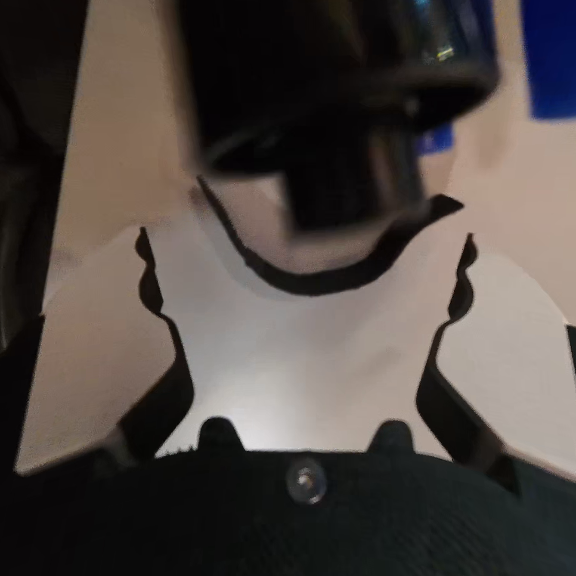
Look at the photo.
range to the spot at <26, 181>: 23.2 cm
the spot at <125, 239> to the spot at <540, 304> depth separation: 2.6 cm
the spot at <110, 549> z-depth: 5.0 cm
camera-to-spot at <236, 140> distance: 13.3 cm
